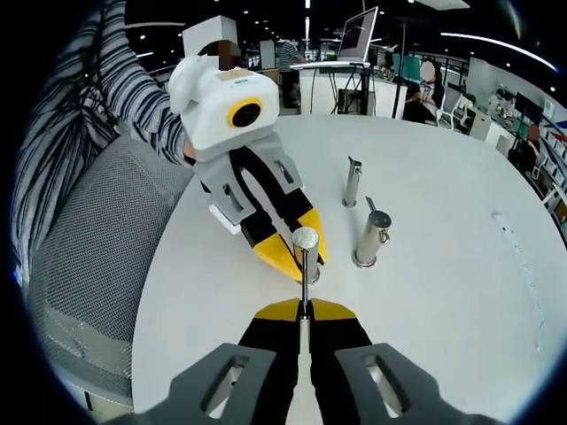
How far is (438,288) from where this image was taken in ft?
0.492

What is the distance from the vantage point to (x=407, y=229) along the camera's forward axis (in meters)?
0.208

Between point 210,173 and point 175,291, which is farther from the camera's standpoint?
point 175,291

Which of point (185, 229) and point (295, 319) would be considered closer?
point (295, 319)

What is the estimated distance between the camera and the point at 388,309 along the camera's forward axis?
146 millimetres

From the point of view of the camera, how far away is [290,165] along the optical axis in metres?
0.163

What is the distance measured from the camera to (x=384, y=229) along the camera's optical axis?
0.134 metres

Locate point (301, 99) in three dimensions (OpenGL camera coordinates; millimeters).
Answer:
(69, 1320, -1804)

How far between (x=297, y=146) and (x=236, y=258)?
0.853ft

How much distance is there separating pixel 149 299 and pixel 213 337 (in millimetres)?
101

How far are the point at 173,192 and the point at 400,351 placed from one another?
39.4 cm

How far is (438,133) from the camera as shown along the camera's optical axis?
1.496ft

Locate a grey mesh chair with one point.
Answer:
(98, 265)

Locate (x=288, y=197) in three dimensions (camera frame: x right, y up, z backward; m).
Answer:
(-0.006, 0.017, -0.160)

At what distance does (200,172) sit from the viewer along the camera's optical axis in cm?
12.9

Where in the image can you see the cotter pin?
(304, 292)

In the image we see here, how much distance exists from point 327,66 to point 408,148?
0.356 metres

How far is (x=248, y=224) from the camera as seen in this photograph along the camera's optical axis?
0.465ft

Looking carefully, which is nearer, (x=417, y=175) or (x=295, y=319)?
(x=295, y=319)
